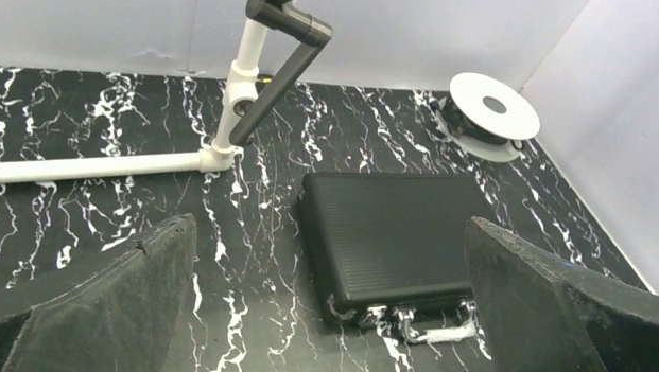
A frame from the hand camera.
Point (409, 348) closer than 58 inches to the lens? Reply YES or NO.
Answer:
YES.
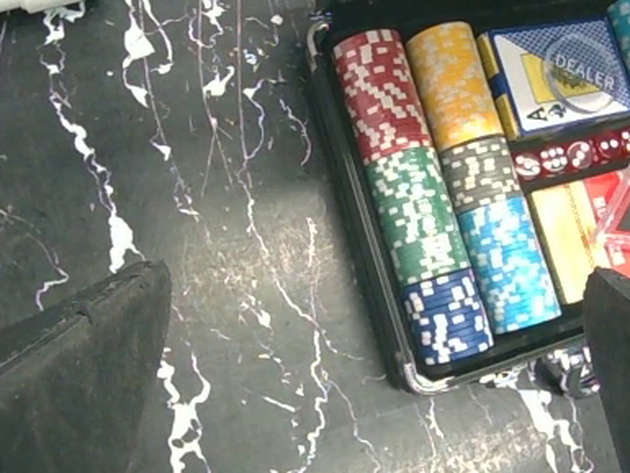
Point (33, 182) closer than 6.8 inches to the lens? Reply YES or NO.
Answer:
NO.
